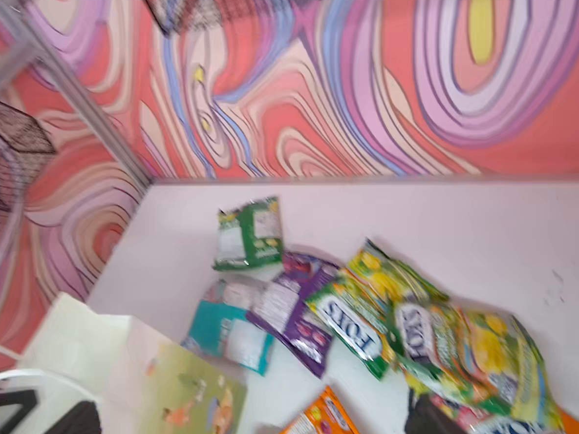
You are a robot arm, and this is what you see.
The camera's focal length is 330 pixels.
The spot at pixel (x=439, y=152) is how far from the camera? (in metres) 0.618 metres.
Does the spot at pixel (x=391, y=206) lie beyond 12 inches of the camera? Yes.
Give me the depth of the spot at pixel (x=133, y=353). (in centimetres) 27.2 centimetres.
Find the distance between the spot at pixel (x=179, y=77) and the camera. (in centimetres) 63.1 centimetres.
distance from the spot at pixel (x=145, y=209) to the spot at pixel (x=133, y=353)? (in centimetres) 59.0 centimetres.
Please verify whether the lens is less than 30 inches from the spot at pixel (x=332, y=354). Yes.
